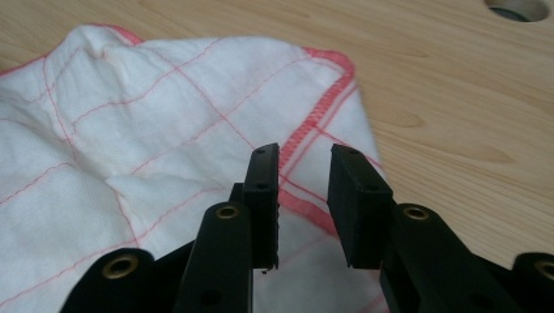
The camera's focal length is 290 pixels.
Operator: Find the depth of the red hem at <305, 208>.
Robot: ~138 mm
Operator: How much distance separates the camera from the spot at <197, 116>?
Robot: ~181 mm
Operator: Compare the depth of the spot at <378, 33> and the spot at <252, 141>. Which is farther?
Robot: the spot at <378, 33>
Operator: Between the spot at <316, 52> and the spot at <314, 294>, which is nearer the lens?
Robot: the spot at <314, 294>
Operator: Let me check the distance from the red hem at <305, 208> to the spot at <314, 294>.
Robot: ~38 mm
